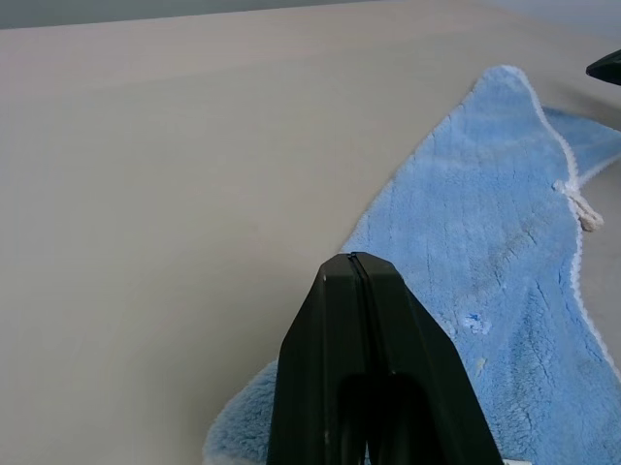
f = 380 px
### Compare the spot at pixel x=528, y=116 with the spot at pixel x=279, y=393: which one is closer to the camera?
the spot at pixel x=279, y=393

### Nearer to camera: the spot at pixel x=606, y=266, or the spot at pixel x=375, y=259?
the spot at pixel x=375, y=259

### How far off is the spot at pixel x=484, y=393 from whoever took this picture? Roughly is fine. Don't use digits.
fourteen centimetres

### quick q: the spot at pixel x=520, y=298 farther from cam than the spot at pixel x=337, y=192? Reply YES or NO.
NO

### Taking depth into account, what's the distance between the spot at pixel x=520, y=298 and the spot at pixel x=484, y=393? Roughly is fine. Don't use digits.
five centimetres

